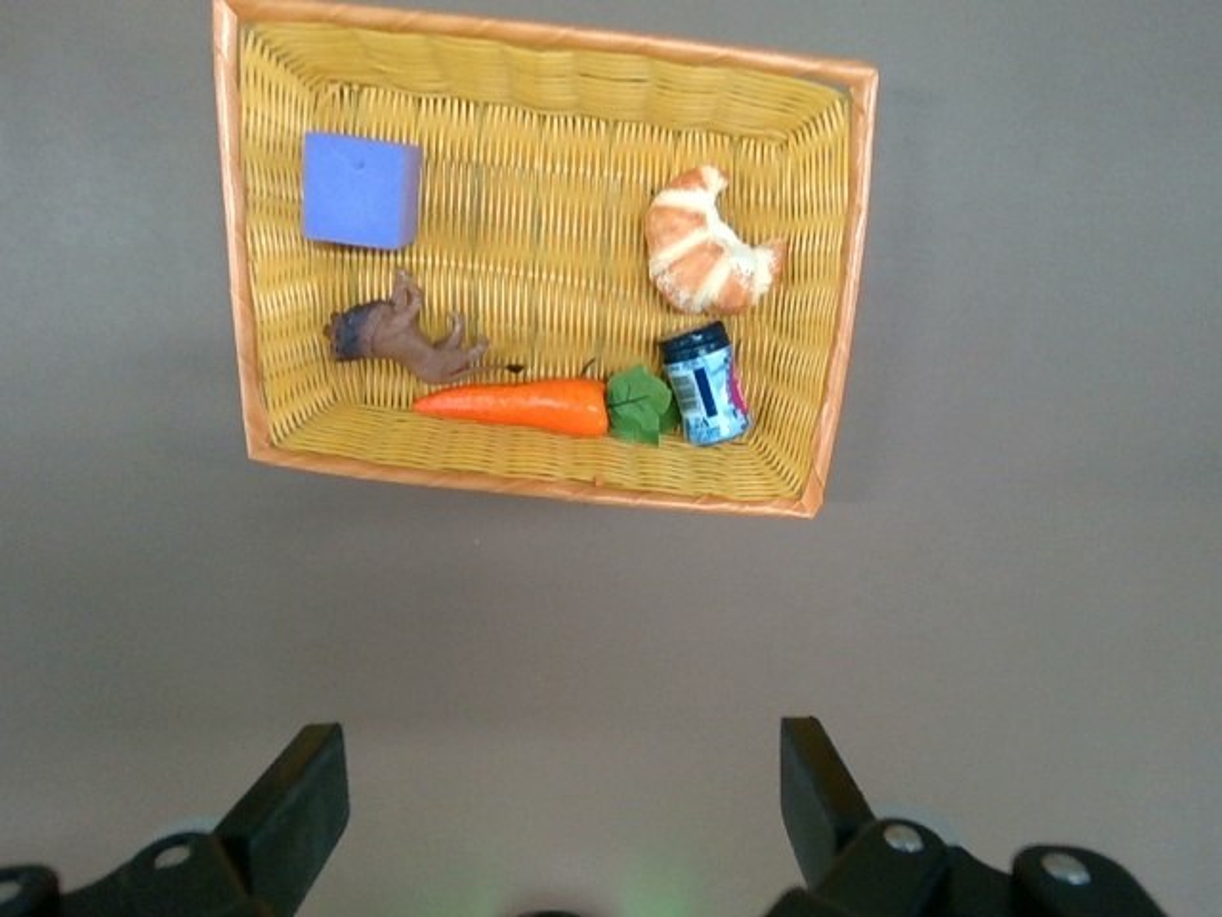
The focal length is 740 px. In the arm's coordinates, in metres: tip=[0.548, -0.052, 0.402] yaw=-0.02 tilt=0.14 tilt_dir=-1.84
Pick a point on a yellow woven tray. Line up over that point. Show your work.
Yellow woven tray: pixel (548, 128)
Where the gripper would land: (612, 417)
Error right in the image ≈ -0.041 m
Error up in the image ≈ 0.192 m
Image right, in the arm's axes = (cos(yaw), sin(yaw)) = (cos(-0.02), sin(-0.02)) = (1.000, -0.020)
Image up, in the arm's axes = (-sin(yaw), cos(yaw)) = (0.020, 1.000)
Move = error right · image right + error up · image up = -0.041 · (1.000, -0.020) + 0.192 · (0.020, 1.000) = (-0.037, 0.193) m
Target = tip + move = (0.548, -0.052) + (-0.037, 0.193) = (0.511, 0.141) m
Distance to move = √((-0.037)² + 0.193²) = 0.197 m
Lined up before the move (within 0.02 m)? 0.197 ≥ 0.02, so no
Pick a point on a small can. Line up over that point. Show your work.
Small can: pixel (697, 358)
Where the gripper would land: (612, 417)
Error right in the image ≈ 0.058 m
Error up in the image ≈ 0.041 m
Image right, in the arm's axes = (cos(yaw), sin(yaw)) = (cos(-0.02), sin(-0.02)) = (1.000, -0.020)
Image up, in the arm's axes = (-sin(yaw), cos(yaw)) = (0.020, 1.000)
Move = error right · image right + error up · image up = 0.058 · (1.000, -0.020) + 0.041 · (0.020, 1.000) = (0.059, 0.040) m
Target = tip + move = (0.548, -0.052) + (0.059, 0.040) = (0.607, -0.012) m
Distance to move = √(0.059² + 0.040²) = 0.071 m
Lined up before the move (within 0.02 m)? 0.071 ≥ 0.02, so no
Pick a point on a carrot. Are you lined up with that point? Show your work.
Carrot: pixel (562, 405)
Where the gripper would land: (612, 417)
Error right in the image ≈ -0.035 m
Error up in the image ≈ 0.008 m
Image right, in the arm's axes = (cos(yaw), sin(yaw)) = (cos(-0.02), sin(-0.02)) = (1.000, -0.020)
Image up, in the arm's axes = (-sin(yaw), cos(yaw)) = (0.020, 1.000)
Move = error right · image right + error up · image up = -0.035 · (1.000, -0.020) + 0.008 · (0.020, 1.000) = (-0.035, 0.009) m
Target = tip + move = (0.548, -0.052) + (-0.035, 0.009) = (0.513, -0.043) m
Distance to move = √((-0.035)² + 0.009²) = 0.036 m
Lined up (within 0.02 m)? 0.036 ≥ 0.02, so no
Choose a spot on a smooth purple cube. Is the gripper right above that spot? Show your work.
Smooth purple cube: pixel (363, 182)
Where the gripper would land: (612, 417)
Error right in the image ≈ -0.148 m
Error up in the image ≈ 0.154 m
Image right, in the arm's axes = (cos(yaw), sin(yaw)) = (cos(-0.02), sin(-0.02)) = (1.000, -0.020)
Image up, in the arm's axes = (-sin(yaw), cos(yaw)) = (0.020, 1.000)
Move = error right · image right + error up · image up = -0.148 · (1.000, -0.020) + 0.154 · (0.020, 1.000) = (-0.145, 0.157) m
Target = tip + move = (0.548, -0.052) + (-0.145, 0.157) = (0.403, 0.105) m
Distance to move = √((-0.145)² + 0.157²) = 0.214 m
Lined up (within 0.02 m)? 0.214 ≥ 0.02, so no
